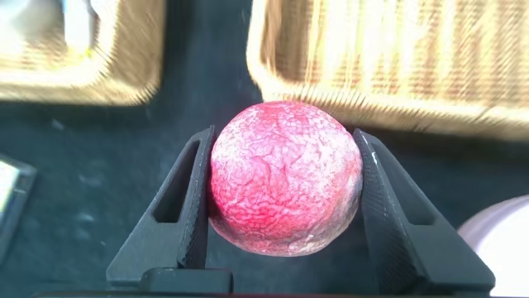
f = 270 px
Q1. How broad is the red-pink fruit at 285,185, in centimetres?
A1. 6.0 centimetres.

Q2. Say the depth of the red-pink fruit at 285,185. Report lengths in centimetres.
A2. 9.3 centimetres.

